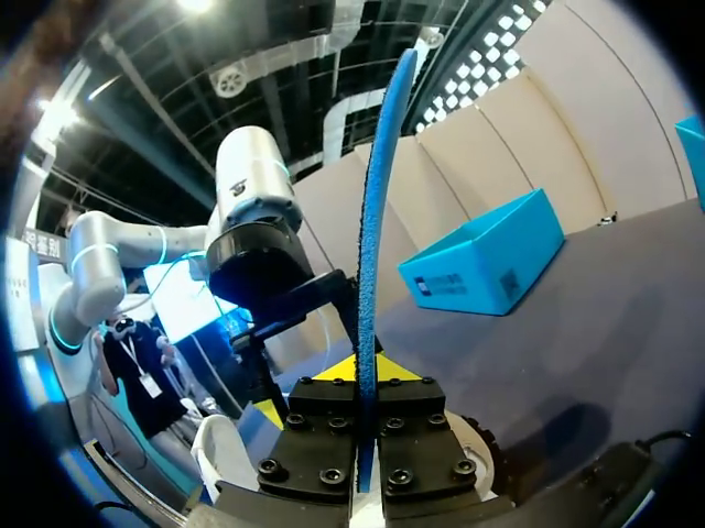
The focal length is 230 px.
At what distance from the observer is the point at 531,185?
6.002 feet

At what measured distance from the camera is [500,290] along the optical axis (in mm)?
340

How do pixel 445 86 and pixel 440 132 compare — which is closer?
pixel 440 132

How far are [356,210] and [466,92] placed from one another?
4266 millimetres

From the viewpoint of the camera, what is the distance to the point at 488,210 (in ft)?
6.773

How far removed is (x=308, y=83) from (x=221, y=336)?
4767 millimetres

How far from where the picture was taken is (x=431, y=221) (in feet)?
6.408

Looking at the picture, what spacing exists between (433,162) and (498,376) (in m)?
2.325

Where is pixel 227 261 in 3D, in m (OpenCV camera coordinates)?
(-0.089, -0.006, 0.128)

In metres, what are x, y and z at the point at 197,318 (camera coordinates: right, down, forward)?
(-1.287, 0.361, 1.385)

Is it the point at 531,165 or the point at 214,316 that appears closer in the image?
the point at 214,316

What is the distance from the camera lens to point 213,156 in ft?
12.915

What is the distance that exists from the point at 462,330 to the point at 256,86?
4996 millimetres

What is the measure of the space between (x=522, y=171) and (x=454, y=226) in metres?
1.000

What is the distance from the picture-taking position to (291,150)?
202.49 inches

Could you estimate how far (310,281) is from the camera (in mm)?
190

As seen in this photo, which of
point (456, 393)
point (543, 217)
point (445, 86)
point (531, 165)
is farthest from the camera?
point (445, 86)

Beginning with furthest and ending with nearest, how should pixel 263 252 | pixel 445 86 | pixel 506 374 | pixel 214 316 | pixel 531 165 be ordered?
pixel 445 86 > pixel 531 165 > pixel 214 316 > pixel 506 374 > pixel 263 252

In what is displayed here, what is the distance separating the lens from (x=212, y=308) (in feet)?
4.783

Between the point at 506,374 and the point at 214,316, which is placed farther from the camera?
the point at 214,316

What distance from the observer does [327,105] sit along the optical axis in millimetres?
4274

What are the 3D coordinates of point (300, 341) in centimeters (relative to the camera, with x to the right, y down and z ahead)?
(-57.8, 60.4, 185.5)

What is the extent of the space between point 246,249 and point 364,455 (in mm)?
132
